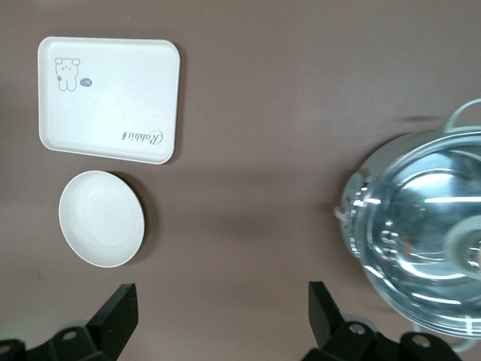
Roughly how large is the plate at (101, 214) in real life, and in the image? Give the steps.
Actual size ≈ 19.7 cm
Opposite edges: (67, 184), (135, 253)
Size in pixels = √((135 - 67)² + (253 - 184)²) = 97 px
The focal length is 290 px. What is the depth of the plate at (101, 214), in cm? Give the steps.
Distance from the camera = focal length × actual size / size in pixels = 290 × 19.7 / 97 = 58.9 cm
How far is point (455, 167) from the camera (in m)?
0.390
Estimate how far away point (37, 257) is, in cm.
66.2
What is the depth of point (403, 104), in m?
0.439
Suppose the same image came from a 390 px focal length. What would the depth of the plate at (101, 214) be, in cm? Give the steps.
Distance from the camera = focal length × actual size / size in pixels = 390 × 19.7 / 97 = 79.2 cm
